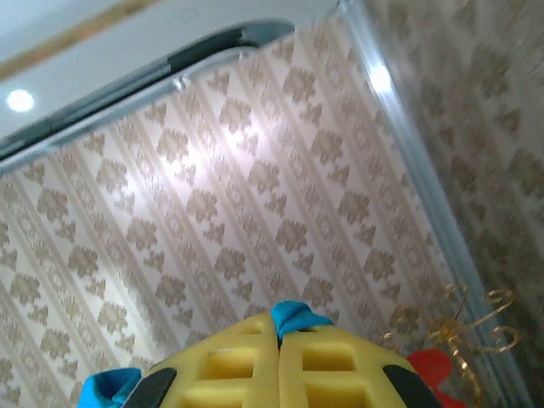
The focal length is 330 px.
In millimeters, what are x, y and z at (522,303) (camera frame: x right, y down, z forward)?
(410, 166, 543)

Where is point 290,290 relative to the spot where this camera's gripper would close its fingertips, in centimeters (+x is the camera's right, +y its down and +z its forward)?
(3.2, 14.7, 60.6)

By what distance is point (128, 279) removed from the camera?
698 millimetres

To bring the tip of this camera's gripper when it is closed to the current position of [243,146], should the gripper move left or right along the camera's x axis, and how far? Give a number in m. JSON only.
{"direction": "left", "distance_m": 0.064}

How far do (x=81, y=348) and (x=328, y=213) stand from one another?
1.993ft

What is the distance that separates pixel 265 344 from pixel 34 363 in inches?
34.86

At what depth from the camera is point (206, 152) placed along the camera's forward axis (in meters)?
0.672

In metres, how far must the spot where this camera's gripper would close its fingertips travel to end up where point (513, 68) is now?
0.408

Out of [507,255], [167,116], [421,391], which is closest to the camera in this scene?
[421,391]

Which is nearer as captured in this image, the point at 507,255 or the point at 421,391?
the point at 421,391

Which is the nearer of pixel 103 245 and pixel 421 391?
pixel 421 391

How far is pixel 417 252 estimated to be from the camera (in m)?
0.689

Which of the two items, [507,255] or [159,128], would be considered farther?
[159,128]

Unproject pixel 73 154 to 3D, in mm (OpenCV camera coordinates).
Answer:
(-411, -101, 672)

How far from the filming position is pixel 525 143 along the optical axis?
38.5cm

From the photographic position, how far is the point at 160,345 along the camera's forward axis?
28.01 inches

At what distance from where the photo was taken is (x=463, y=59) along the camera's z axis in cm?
42.0

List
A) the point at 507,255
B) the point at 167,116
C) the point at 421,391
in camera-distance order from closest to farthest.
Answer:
1. the point at 421,391
2. the point at 507,255
3. the point at 167,116

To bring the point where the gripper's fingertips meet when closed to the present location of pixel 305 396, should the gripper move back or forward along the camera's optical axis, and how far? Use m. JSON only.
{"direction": "back", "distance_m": 0.038}

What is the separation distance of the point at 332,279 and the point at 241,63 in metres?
0.476

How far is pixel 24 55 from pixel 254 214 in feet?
7.104

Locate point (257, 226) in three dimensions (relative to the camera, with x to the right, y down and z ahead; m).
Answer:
(-0.034, 0.047, 0.687)

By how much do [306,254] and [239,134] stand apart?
28.1 centimetres

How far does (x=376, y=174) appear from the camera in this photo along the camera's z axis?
67.3 cm

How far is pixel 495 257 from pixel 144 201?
2.172 feet

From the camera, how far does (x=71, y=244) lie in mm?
690

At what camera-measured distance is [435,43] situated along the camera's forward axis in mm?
459
